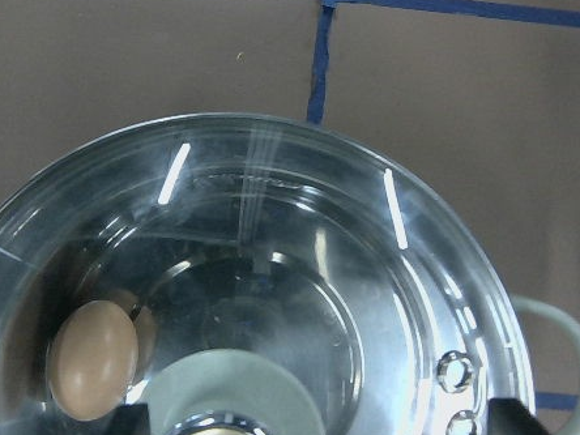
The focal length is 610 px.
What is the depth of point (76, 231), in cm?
26.0
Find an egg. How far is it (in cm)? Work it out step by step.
Location: (93, 355)
Opposite edges: (74, 416), (112, 302)
Apparent size = √((112 - 74)² + (416 - 302)²) = 120 px
Actual size ≈ 5.7 cm
Distance from the camera = focal length × actual size / apparent size = 610 × 5.7 / 120 = 29.0 cm
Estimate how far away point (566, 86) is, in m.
0.378
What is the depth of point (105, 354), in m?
0.300
